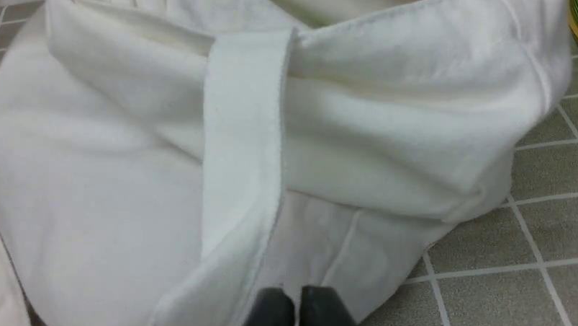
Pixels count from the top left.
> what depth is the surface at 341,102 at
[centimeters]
approx. 20.3 centimeters
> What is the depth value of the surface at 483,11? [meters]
approx. 0.210 meters
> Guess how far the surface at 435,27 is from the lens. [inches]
approx. 8.0 inches
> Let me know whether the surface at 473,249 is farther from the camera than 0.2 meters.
yes
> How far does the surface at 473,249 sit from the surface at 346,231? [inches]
approx. 3.6 inches
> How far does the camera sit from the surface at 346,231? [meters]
approx. 0.244 meters
